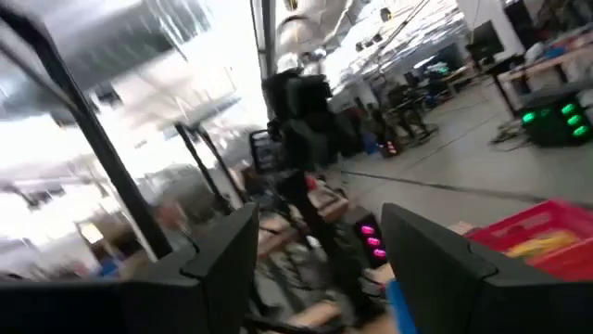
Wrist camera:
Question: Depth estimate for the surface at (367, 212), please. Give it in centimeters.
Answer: ~264.4 centimeters

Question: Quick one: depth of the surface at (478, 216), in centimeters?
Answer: ~256.3 centimeters

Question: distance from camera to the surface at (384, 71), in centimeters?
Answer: ~531.8 centimeters

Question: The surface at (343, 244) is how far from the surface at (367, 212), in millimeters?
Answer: ~1975 millimeters

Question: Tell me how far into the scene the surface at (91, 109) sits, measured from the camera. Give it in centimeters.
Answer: ~74.5 centimeters

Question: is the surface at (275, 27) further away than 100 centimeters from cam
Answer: Yes

